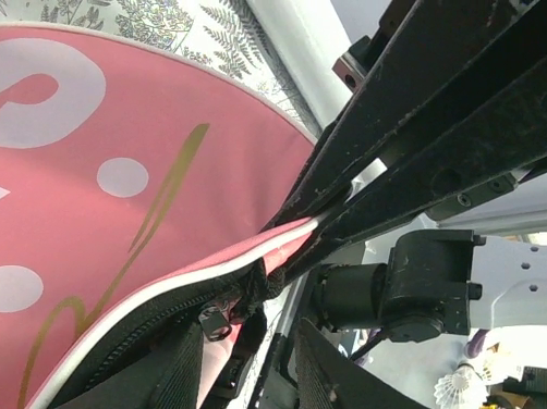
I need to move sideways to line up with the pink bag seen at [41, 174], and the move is 0.08 m to the left.
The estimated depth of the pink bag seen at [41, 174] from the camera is 0.19 m.
